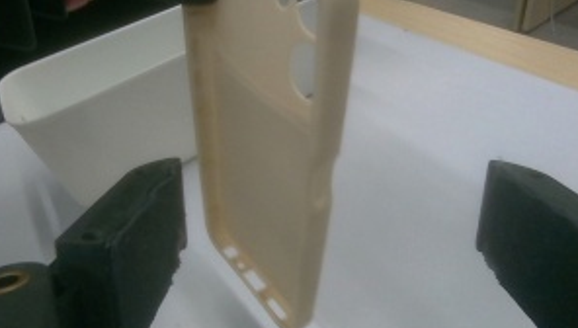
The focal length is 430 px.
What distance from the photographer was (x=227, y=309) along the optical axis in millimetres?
256

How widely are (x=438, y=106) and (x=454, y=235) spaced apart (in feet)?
0.454

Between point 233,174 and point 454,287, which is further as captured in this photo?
point 454,287

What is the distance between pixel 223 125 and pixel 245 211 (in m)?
0.044

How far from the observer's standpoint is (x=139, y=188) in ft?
0.281

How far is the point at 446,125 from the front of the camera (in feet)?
1.133

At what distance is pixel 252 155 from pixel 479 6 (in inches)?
83.91

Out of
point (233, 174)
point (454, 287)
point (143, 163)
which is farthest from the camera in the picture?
point (143, 163)

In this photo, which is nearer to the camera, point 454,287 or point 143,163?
point 454,287

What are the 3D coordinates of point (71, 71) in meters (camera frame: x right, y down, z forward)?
(-0.183, -0.078, 0.357)

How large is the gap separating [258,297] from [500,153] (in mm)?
212

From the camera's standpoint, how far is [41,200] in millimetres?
357

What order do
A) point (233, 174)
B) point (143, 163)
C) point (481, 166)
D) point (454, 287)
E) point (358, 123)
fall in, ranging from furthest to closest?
point (358, 123) → point (143, 163) → point (481, 166) → point (454, 287) → point (233, 174)

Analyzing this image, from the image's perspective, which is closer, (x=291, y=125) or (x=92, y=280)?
(x=92, y=280)

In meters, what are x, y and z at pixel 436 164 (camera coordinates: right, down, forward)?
(0.110, 0.001, 0.315)

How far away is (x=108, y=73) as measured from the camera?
37.7 cm

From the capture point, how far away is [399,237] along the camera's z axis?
0.274 metres

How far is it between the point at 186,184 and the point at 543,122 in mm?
288

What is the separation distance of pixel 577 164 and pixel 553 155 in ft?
0.053

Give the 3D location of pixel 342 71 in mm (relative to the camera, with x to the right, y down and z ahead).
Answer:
(16, -27, 124)

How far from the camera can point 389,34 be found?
47.1 centimetres

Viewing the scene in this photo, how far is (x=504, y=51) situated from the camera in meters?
0.450

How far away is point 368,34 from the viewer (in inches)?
18.87
